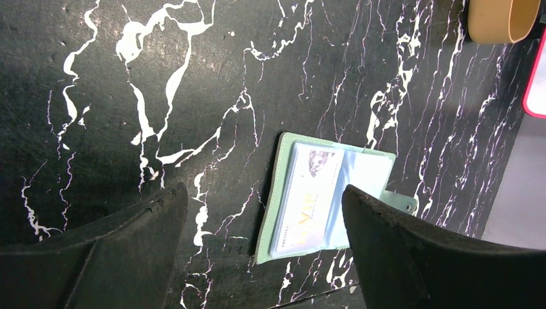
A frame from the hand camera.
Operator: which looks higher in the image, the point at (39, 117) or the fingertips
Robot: the point at (39, 117)
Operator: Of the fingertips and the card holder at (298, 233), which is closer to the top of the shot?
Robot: the fingertips
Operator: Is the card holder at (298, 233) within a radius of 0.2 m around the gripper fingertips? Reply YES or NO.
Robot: YES
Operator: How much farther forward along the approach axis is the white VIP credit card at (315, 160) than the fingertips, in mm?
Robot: 58 mm
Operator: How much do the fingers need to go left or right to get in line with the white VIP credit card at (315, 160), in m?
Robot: right by 0.041 m
